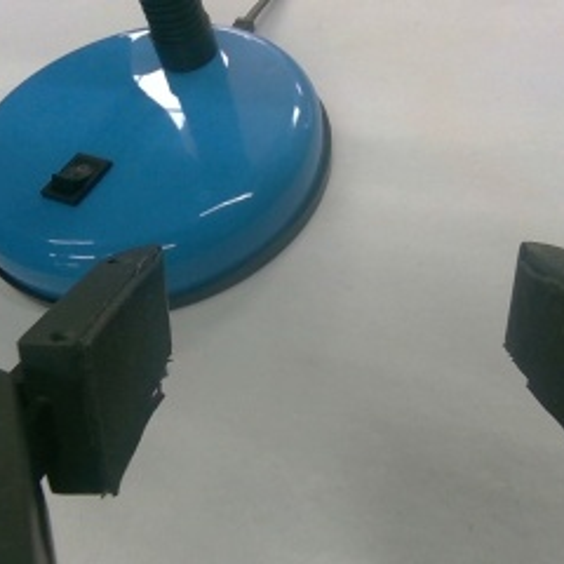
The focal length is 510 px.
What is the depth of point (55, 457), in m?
0.072
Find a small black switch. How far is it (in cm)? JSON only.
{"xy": [78, 179], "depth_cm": 17.1}
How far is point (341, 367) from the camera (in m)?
0.151
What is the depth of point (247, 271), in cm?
17.2
